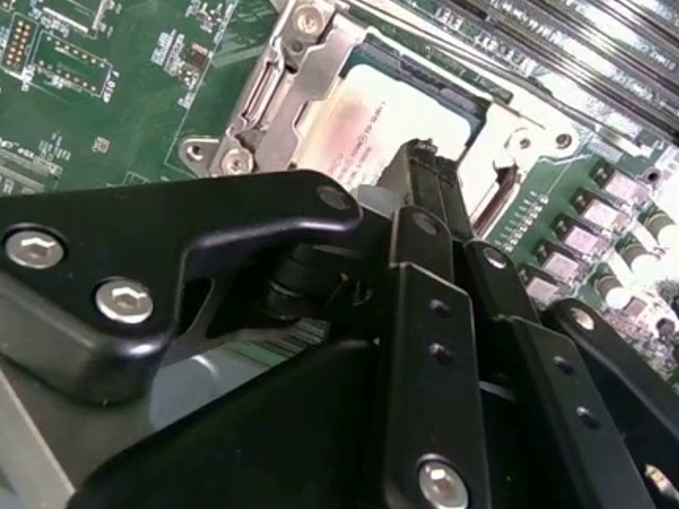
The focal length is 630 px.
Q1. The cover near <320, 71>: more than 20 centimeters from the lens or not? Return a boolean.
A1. False

